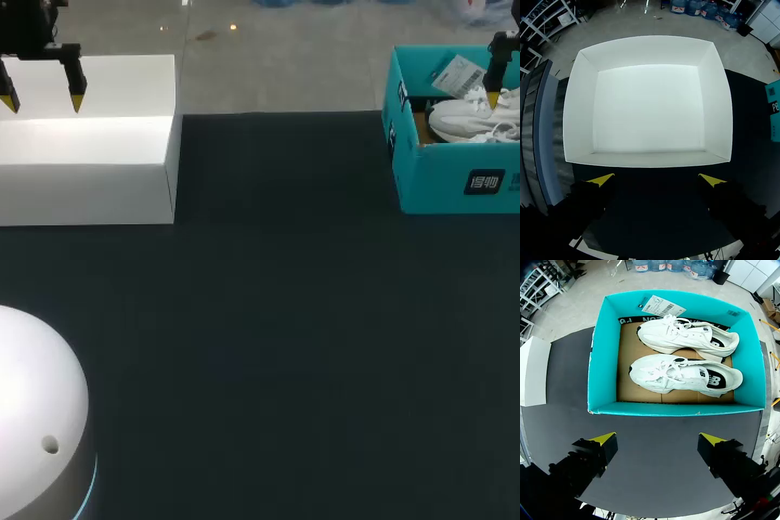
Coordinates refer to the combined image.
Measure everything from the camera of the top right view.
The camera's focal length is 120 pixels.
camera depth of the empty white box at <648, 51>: 282 millimeters
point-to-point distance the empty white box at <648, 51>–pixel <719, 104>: 249 millimeters
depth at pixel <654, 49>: 272 millimeters
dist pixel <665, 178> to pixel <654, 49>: 397 millimeters
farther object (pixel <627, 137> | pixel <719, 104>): pixel <627, 137>
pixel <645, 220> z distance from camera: 338 millimeters
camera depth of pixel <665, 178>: 341 millimeters
